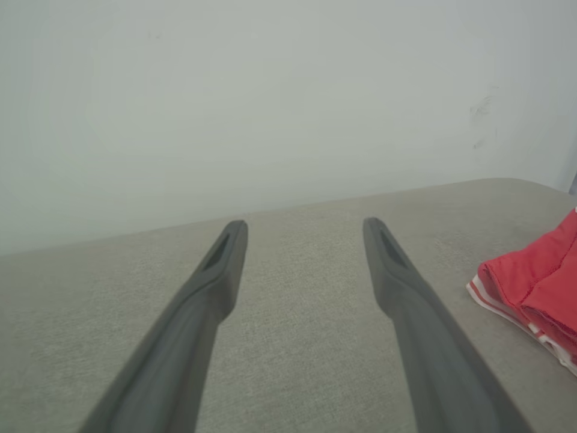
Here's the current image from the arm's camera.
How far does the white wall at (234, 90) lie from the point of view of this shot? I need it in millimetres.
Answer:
The camera is 536 mm from the white wall at (234, 90).
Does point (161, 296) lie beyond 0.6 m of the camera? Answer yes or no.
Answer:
no
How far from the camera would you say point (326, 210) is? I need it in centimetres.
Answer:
45.9 cm or so.
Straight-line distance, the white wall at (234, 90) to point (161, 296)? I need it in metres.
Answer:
Around 0.389 m.
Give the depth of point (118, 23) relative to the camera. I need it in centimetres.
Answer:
Point (118, 23) sits about 45.6 cm away.
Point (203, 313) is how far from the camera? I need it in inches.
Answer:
3.0 in, roughly.
